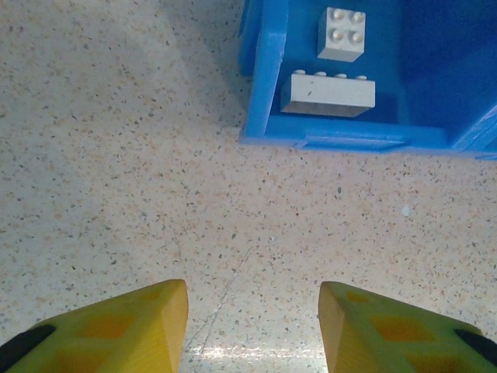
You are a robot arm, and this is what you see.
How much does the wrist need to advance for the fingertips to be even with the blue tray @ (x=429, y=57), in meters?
around 0.181 m
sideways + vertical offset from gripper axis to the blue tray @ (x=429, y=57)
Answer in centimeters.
13.2 cm right, 5.6 cm up
